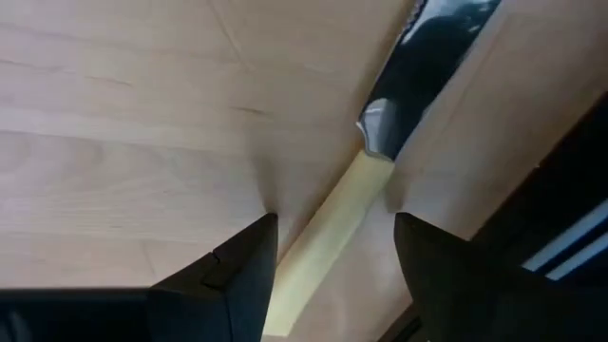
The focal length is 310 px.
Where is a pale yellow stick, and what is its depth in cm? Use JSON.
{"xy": [313, 253], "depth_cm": 11.5}
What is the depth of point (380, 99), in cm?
8.0
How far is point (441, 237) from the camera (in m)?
0.082
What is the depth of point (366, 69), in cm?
7.6
